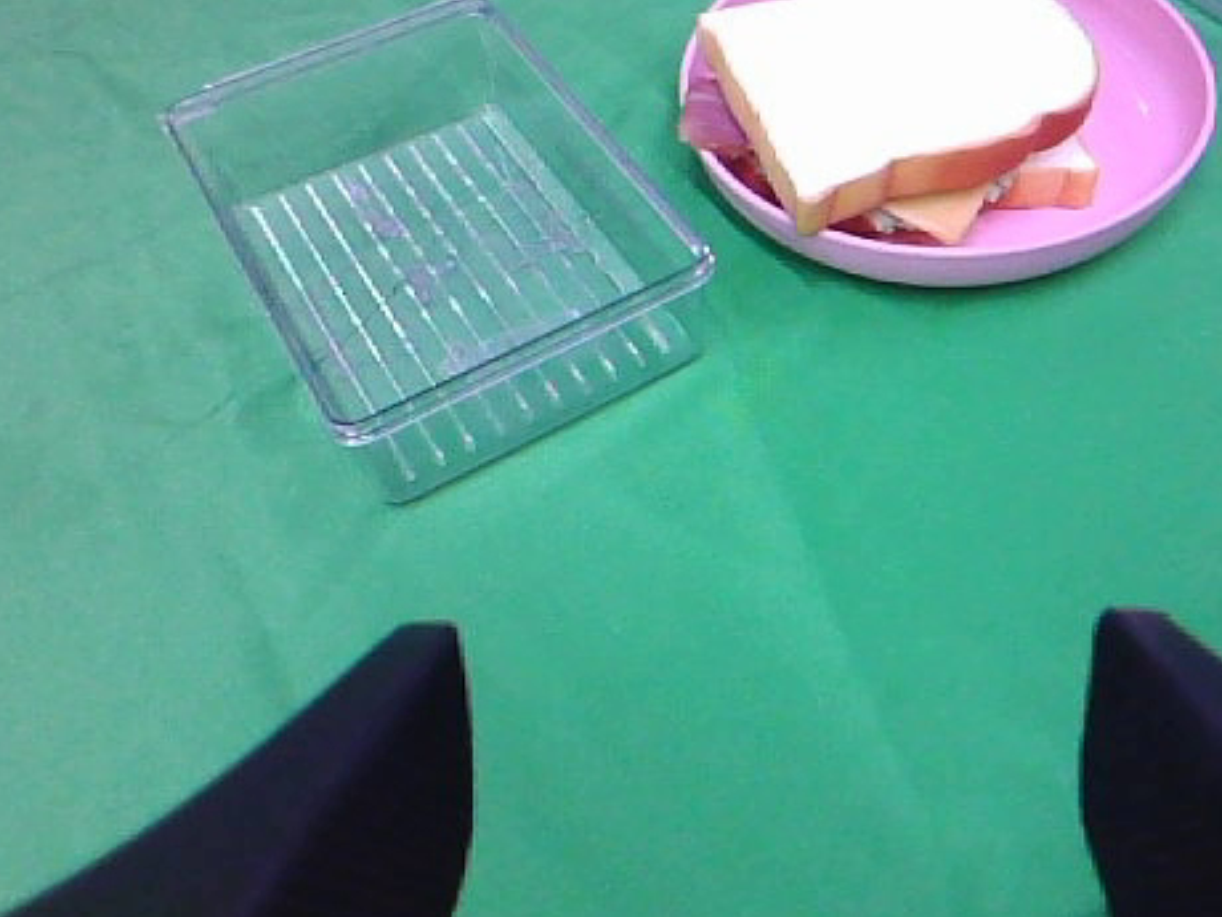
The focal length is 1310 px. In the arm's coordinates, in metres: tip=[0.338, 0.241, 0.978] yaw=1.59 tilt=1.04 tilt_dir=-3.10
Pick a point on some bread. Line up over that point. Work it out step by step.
Bread: at (909, 83)
Spot straight below the gripper: below the image
Gap right in the image: about 0.049 m
Gap up in the image: about 0.336 m
Image right, in the arm's axes = (cos(yaw), sin(yaw)) = (cos(1.59), sin(1.59)) = (-0.019, 1.000)
Image up, in the arm's axes = (-sin(yaw), cos(yaw)) = (-1.000, -0.019)
Move = gap right * image right + gap up * image up = 0.049 * (-0.019, 1.000) + 0.336 * (-1.000, -0.019) = (-0.337, 0.043) m
New position = tip + move = (0.338, 0.241) + (-0.337, 0.043) = (0.001, 0.284) m
Length of the move = sqrt((-0.337)^2 + 0.043^2) = 0.340 m
Lined up already (within 0.02 m)? 0.340 >= 0.02, so no
